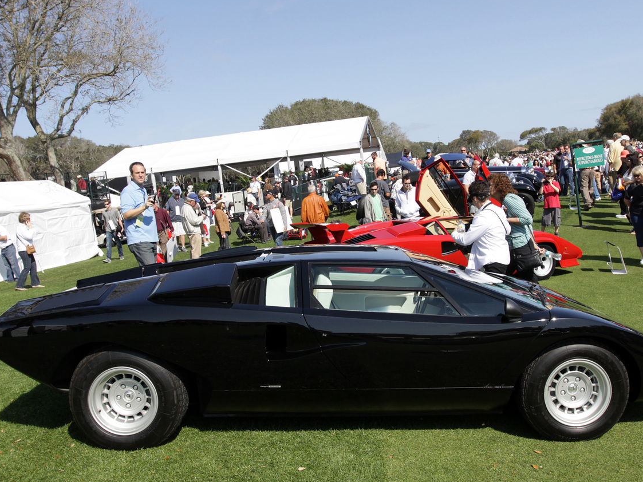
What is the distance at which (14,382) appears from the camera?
5.19 metres

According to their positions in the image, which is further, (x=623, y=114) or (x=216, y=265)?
(x=623, y=114)

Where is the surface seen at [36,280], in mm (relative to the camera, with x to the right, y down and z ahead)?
(-6363, 884, 11877)

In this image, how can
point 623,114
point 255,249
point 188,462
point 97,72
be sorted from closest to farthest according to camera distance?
point 188,462, point 255,249, point 97,72, point 623,114

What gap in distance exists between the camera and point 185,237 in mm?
18239

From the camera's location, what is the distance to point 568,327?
136 inches

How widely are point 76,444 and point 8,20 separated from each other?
24.0 meters

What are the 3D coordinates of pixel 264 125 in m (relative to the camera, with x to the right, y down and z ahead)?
(-8.50, -17.26, 77.43)

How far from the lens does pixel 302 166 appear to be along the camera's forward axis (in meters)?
35.0

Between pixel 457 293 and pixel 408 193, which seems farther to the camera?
pixel 408 193

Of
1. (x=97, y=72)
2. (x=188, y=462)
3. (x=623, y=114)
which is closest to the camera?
(x=188, y=462)

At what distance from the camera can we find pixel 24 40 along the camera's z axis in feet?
76.2

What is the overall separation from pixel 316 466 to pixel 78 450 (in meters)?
1.69

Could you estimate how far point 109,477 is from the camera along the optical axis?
3.34 meters

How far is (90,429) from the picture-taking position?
3.64 meters

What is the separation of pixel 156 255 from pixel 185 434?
3974mm

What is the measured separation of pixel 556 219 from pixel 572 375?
31.3 ft

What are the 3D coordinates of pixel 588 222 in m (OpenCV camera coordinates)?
(7.40, -0.52, 14.09)

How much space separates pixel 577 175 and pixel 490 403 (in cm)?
1428

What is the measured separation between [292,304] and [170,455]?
4.22 feet

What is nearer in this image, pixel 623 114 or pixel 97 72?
pixel 97 72

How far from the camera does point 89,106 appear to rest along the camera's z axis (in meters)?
27.5

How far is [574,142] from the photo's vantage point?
46.6ft
